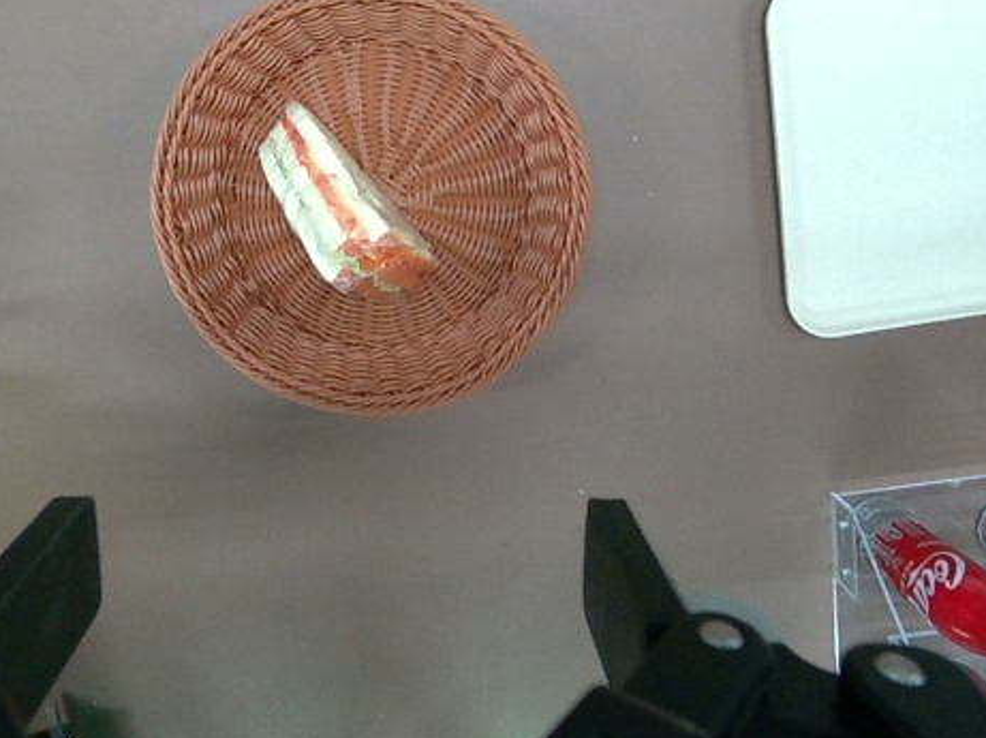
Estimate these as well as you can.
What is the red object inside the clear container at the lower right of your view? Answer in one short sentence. It is a Coca-Cola bottle.
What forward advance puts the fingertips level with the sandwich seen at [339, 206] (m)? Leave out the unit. 0.339
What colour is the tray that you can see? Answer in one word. White
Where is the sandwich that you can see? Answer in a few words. In the round wicker basket
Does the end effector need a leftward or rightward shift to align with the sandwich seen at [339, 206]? left
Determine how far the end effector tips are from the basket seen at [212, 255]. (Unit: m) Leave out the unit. 0.438
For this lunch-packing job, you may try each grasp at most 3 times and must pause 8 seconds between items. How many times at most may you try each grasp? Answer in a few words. At most 3 times
